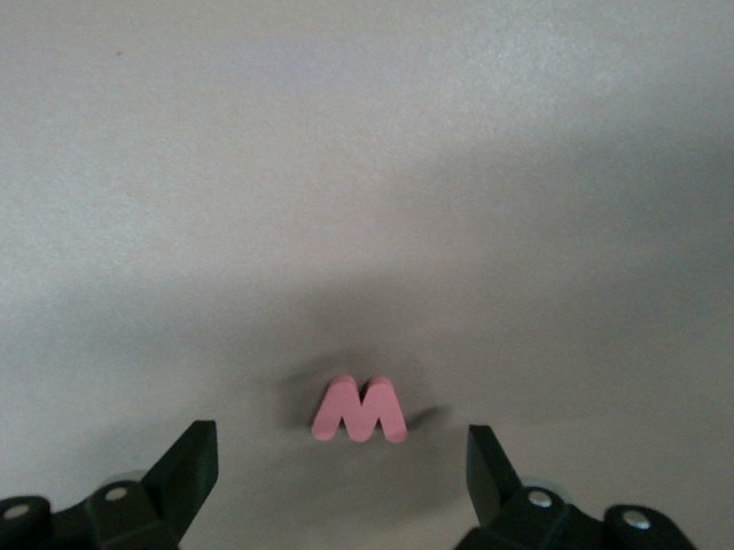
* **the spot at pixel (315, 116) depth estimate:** 0.154 meters.
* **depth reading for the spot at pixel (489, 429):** 0.144 meters.
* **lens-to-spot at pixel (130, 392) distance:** 0.173 meters.
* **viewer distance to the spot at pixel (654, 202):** 0.160 meters.
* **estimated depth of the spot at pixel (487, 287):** 0.166 meters.
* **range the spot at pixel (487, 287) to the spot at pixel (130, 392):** 0.144 meters.
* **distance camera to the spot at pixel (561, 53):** 0.151 meters.
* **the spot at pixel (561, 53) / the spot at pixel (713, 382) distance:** 0.139 meters.
